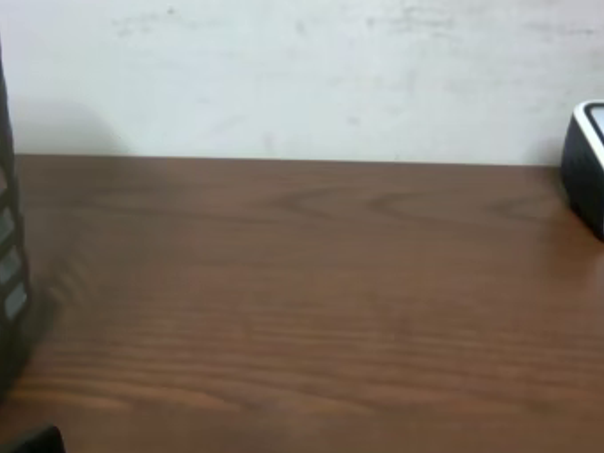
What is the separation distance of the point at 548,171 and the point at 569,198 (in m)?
0.065

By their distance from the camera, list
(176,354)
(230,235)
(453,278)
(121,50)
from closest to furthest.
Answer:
(176,354)
(453,278)
(230,235)
(121,50)

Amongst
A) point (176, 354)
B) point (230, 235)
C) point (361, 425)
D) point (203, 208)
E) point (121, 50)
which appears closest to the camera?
point (361, 425)

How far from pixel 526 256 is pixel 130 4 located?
42.2 centimetres

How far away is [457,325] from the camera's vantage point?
37.8cm

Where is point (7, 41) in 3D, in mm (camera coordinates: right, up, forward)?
(-281, 177, 580)

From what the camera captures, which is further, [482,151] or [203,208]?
[482,151]

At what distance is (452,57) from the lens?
0.558m

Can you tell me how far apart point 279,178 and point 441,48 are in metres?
0.201

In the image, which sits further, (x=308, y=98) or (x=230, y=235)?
(x=308, y=98)

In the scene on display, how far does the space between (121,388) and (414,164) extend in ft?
1.280

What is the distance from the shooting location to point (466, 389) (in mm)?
327

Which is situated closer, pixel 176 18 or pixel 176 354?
pixel 176 354

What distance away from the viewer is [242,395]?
32.7 centimetres

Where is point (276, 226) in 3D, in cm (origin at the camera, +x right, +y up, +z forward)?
(-2.1, -0.1, 49.8)

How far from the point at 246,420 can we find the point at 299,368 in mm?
49

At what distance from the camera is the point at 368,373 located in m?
0.339

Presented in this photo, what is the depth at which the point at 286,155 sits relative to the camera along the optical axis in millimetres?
618

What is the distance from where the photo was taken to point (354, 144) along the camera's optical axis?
606 mm

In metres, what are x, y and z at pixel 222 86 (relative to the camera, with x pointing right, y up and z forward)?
(-0.077, 0.139, 0.586)

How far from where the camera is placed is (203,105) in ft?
1.957

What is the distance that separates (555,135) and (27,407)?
530 millimetres

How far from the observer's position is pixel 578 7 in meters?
0.529
